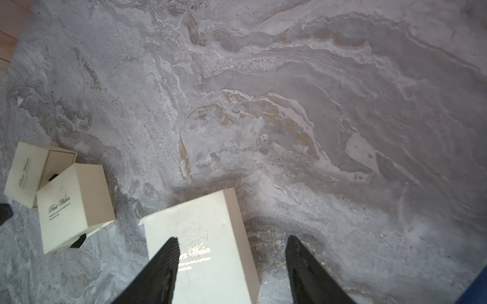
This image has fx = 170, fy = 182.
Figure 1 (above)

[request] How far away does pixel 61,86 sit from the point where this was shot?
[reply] 30.9 cm.
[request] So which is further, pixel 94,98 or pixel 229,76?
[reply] Pixel 94,98.
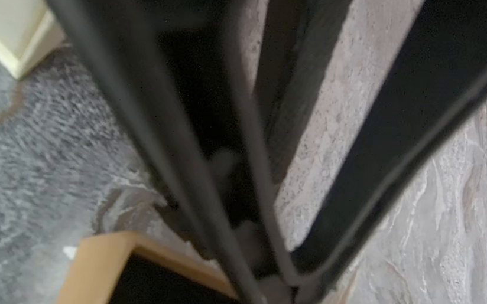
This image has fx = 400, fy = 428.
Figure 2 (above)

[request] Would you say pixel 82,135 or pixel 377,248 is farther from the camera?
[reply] Pixel 377,248.
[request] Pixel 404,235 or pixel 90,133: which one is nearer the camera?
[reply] Pixel 90,133.
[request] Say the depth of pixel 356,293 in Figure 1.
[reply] 14.4 cm.
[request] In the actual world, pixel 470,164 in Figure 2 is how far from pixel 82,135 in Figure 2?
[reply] 25.3 cm.
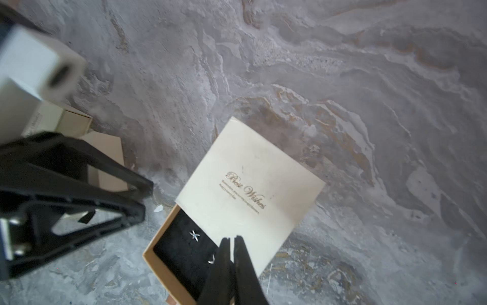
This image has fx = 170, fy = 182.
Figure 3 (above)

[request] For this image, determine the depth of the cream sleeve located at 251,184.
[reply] 14.2 cm.
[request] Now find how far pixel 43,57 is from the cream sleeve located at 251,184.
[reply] 14.8 cm.
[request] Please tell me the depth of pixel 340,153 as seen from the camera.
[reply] 16.0 cm.
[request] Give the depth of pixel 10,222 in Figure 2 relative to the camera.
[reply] 8.8 cm.
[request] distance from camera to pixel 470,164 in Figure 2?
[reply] 26.7 cm.
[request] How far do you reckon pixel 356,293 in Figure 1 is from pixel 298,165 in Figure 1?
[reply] 11.0 cm.
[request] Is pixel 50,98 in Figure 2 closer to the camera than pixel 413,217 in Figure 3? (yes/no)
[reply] Yes.
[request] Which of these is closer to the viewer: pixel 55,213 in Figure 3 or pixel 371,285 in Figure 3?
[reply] Pixel 55,213 in Figure 3.
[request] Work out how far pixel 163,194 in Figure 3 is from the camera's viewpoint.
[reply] 20.1 cm.
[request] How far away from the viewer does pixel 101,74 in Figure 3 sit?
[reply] 25.1 cm.
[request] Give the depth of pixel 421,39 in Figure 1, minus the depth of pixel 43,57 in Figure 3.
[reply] 6.2 cm.
